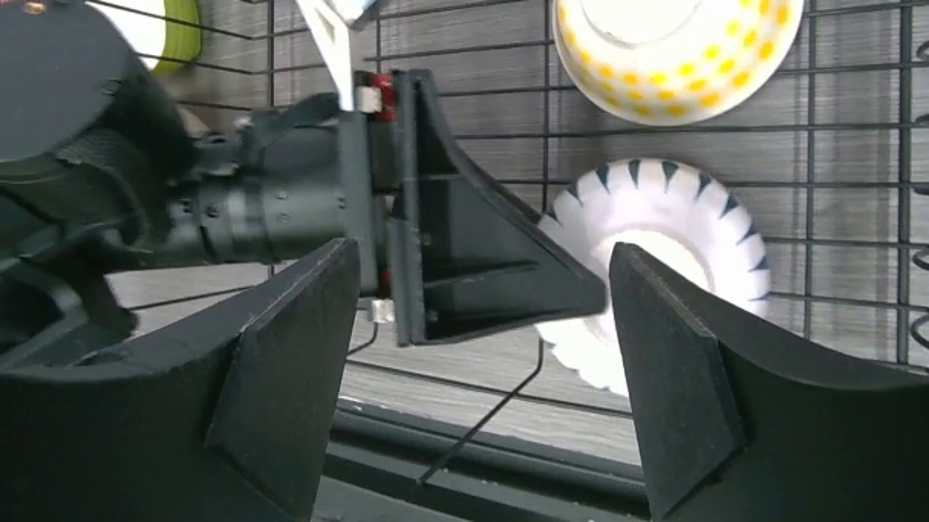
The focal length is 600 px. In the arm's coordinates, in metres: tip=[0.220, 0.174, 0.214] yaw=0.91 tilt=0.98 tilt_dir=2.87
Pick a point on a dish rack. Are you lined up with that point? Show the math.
Dish rack: pixel (814, 153)
Where the gripper would land if lowered vertically: (627, 226)
Offset right in the image ≈ 0.070 m
Offset up in the image ≈ 0.034 m
Image right, in the arm's axes = (cos(yaw), sin(yaw)) = (cos(0.91), sin(0.91)) = (0.614, 0.790)
Image up, in the arm's axes = (-sin(yaw), cos(yaw)) = (-0.790, 0.614)
Move = offset right × image right + offset up × image up = 0.070 × (0.614, 0.790) + 0.034 × (-0.790, 0.614) = (0.016, 0.076) m
Goal = tip + move = (0.220, 0.174) + (0.016, 0.076) = (0.236, 0.250) m
Distance to move = √(0.016² + 0.076²) = 0.078 m
Lined up (within 0.02 m)? 0.078 ≥ 0.02, so no
